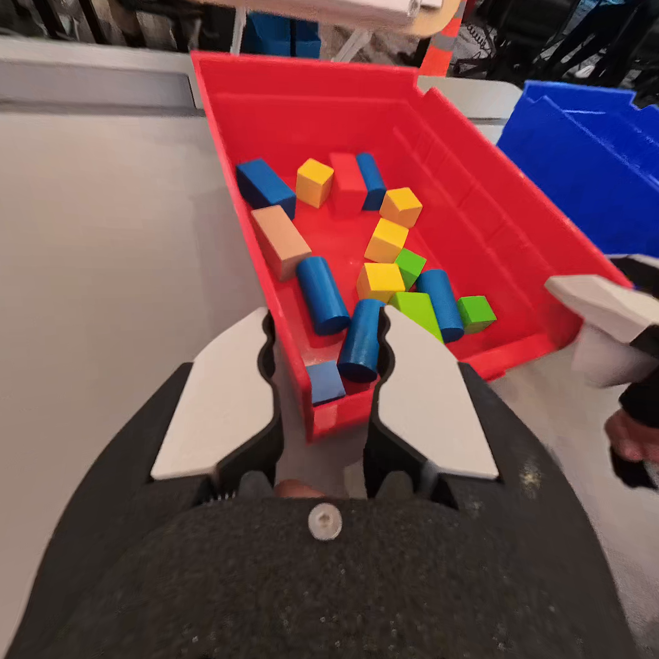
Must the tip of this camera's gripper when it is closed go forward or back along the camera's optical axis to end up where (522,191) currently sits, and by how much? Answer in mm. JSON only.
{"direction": "forward", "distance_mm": 67}

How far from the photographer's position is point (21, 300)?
200 millimetres

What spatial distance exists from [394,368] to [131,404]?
0.591ft

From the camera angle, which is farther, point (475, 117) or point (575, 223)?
point (475, 117)

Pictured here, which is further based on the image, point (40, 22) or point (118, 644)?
point (40, 22)

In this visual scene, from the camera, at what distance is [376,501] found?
52 millimetres

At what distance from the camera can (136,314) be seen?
8.30 inches

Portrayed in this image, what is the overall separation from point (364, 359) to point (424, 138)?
9.55 inches

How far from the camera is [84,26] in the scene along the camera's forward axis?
175.1 cm

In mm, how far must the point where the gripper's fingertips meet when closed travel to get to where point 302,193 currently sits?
207

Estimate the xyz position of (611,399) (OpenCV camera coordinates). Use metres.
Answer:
(0.257, 0.063, 0.252)

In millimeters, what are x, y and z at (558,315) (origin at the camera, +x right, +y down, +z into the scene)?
(167, -10, 202)

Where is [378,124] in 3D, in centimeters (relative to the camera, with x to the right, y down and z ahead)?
(5.4, -22.6, 30.4)

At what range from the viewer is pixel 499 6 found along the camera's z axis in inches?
78.02

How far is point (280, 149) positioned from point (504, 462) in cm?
33.0

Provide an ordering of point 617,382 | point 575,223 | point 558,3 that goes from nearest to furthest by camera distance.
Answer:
1. point 617,382
2. point 575,223
3. point 558,3

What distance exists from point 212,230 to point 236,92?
11.8 cm

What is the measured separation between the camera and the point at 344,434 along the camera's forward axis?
0.644 feet

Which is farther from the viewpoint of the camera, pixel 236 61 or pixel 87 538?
pixel 236 61

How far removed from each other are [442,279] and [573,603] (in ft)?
0.748

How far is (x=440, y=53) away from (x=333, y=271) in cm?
195.7

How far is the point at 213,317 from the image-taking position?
8.72 inches

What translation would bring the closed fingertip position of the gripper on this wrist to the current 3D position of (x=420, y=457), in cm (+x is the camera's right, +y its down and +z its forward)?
(2.2, 3.9, -8.0)

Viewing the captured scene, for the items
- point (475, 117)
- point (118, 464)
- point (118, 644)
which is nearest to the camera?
point (118, 644)

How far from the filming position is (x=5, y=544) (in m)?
0.140

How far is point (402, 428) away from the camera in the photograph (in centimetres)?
7.0

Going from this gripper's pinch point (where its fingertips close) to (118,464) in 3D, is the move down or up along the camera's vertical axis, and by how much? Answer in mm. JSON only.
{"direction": "down", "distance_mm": 40}
